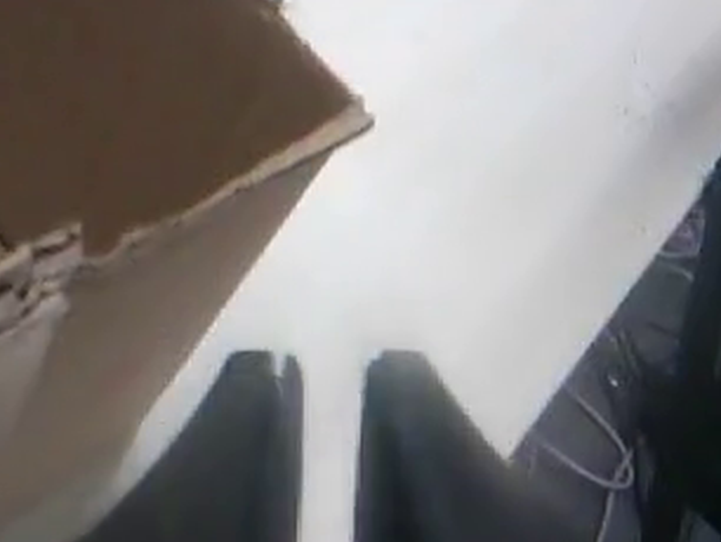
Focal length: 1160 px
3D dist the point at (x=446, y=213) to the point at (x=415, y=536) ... 15.2 inches.
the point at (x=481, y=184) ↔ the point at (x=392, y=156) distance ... 1.6 inches.
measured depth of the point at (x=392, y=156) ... 18.5 inches.
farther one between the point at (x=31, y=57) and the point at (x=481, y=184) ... The point at (x=481, y=184).
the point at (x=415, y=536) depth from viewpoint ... 3.2 inches.
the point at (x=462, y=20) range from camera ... 20.5 inches.
